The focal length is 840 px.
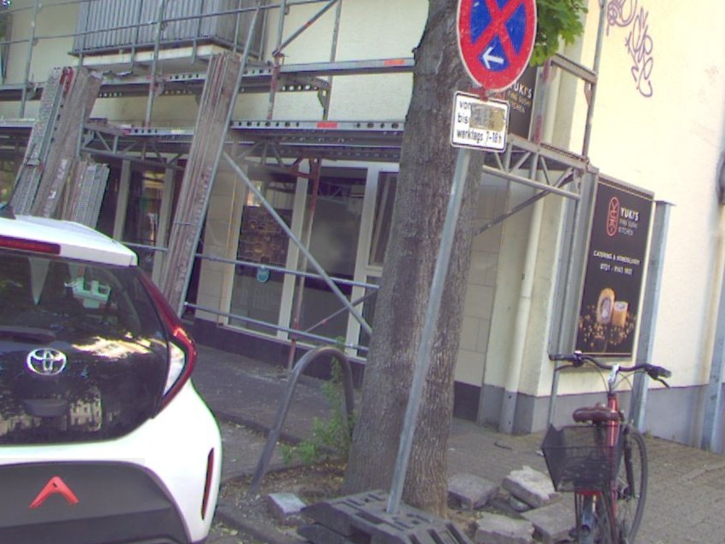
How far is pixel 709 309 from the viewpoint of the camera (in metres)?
10.1

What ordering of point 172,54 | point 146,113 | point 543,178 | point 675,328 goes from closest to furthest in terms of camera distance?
point 543,178 < point 675,328 < point 172,54 < point 146,113

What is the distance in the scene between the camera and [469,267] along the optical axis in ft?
15.7

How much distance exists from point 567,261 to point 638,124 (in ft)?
5.94

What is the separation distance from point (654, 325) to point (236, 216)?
507 cm

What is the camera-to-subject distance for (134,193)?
43.3ft

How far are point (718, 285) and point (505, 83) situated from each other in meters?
7.46

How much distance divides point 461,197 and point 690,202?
18.6ft

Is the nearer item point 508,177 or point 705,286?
point 508,177

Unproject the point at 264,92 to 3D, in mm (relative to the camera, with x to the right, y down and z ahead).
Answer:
(-1070, -1910, 9387)

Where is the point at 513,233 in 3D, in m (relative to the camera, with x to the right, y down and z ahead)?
(1.39, -0.34, 7.61)

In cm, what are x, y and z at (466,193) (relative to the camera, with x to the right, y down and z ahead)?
(59, -42, 466)

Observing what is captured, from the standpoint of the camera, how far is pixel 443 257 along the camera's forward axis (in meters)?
4.68

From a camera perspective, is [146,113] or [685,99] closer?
[685,99]

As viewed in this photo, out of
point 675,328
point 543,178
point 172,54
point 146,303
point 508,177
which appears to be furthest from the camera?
point 172,54

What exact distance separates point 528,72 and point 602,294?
393 cm

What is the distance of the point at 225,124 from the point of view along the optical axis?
7.47 meters

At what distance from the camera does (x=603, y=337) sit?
7.48m

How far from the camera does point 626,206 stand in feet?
25.0

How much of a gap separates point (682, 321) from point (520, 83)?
6.58m

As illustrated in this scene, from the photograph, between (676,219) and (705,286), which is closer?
(676,219)

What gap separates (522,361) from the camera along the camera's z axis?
7.36 meters

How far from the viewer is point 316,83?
864cm
